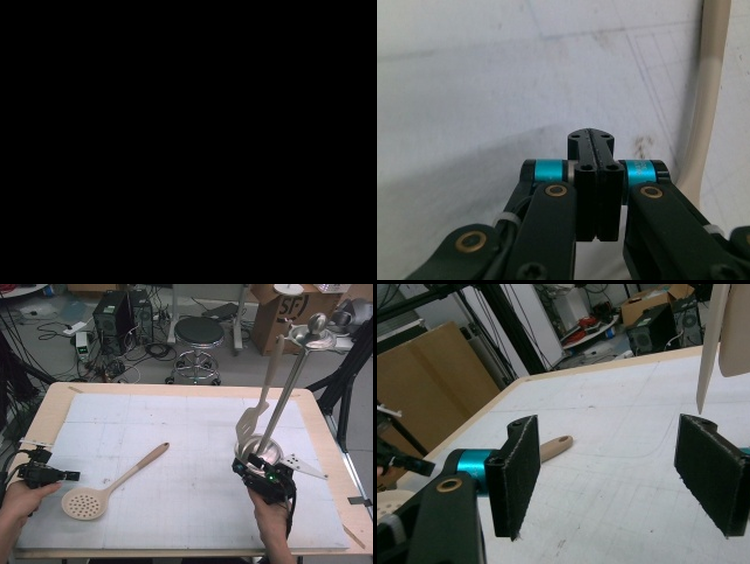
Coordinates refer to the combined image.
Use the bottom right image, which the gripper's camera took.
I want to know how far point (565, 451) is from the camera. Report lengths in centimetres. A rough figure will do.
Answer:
35 cm.
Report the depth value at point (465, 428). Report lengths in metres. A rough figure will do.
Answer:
0.66 m.
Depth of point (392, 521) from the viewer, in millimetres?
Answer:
66 mm.
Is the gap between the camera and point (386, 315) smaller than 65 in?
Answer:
Yes.
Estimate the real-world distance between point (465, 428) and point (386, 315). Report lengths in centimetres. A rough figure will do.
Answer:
80 cm.
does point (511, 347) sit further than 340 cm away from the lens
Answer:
No.
